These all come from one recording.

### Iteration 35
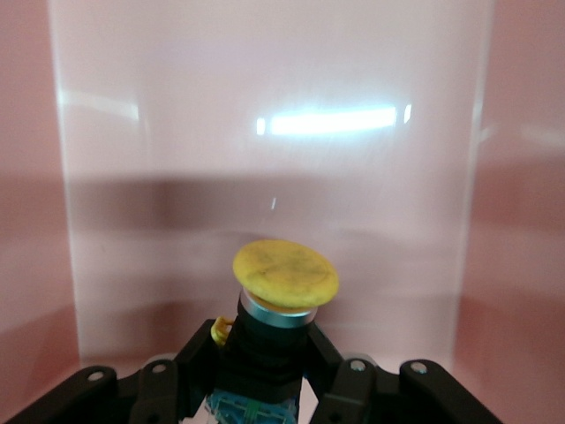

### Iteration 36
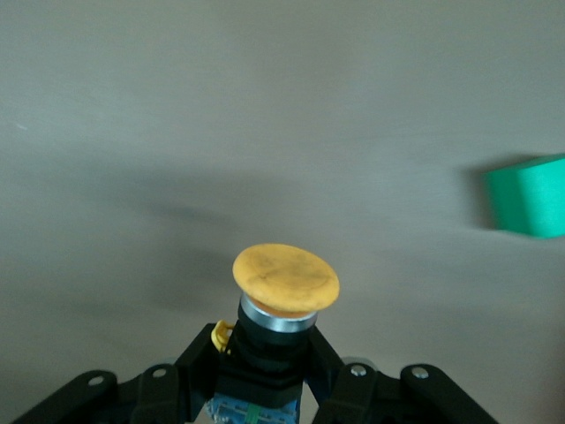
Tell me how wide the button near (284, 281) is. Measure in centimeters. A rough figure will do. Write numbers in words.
four centimetres
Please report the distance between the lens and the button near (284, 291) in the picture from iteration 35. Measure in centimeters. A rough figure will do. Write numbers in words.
twelve centimetres
